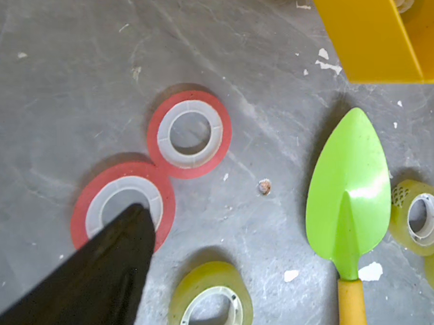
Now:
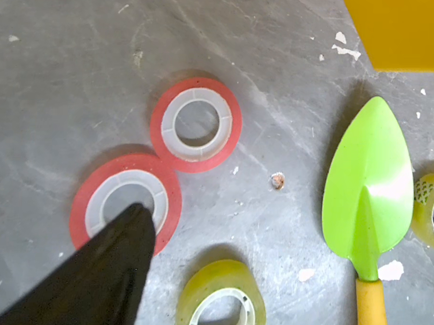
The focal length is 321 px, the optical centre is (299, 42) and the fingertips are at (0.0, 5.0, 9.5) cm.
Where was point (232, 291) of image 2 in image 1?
[221, 289]
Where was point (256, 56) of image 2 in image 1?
[245, 70]
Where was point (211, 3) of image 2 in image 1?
[204, 22]
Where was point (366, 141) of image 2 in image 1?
[347, 149]
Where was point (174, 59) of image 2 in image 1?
[170, 73]
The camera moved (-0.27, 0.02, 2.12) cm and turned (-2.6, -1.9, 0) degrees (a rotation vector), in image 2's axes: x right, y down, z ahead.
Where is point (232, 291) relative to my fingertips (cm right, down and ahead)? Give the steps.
In image 1: (221, 289)
Lens distortion: small
Corrected for the turn = (221, 289) rotated by (2.6, 1.9, 0) degrees = (235, 265)
Disparity in y = 265 − 291 = -26 px
Pixels from centre = 265 − 42 = 223 px
Depth = (focal length × move down − pixels from centre × move ahead) / disparity = (321 × 0.02 − 223 × 2.12) / (-26) = (6.42 − 472.76) / (-26) = -466.34 / (-26) = 17.9 cm
Right of the camera ≈ -3.8 cm
Down from the camera ≈ 13.0 cm
From the fingertips = (right, down, depth) − fingertips = (-3.8, 13.0, 17.9) − (0.0, 5.0, 9.5) = (-3.8, 8.0, 8.4) cm
Between the fingers? no
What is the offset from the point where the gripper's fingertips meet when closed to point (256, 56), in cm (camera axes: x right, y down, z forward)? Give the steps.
In image 1: (245, 70)
Lens distortion: small
Corrected for the turn = (245, 70) rotated by (2.6, 1.9, 0) degrees = (256, 55)
Disparity in y = 55 − 56 = -1 px, too small to triangulate
Depth by eye ≈ 21.6 cm
Right of the camera = (x − centre x) × depth / focal length = (256 − 299) × 21.6 / 321 = -2.9 cm
Down from the camera = (y − centre y) × depth / focal length = (56 − 42) × 21.6 / 321 = 0.9 cm
From the fingertips = (right, down, depth) − fingertips = (-2.9, 0.9, 21.6) − (0.0, 5.0, 9.5) = (-2.9, -4.1, 12.1) cm
Between the fingers? no
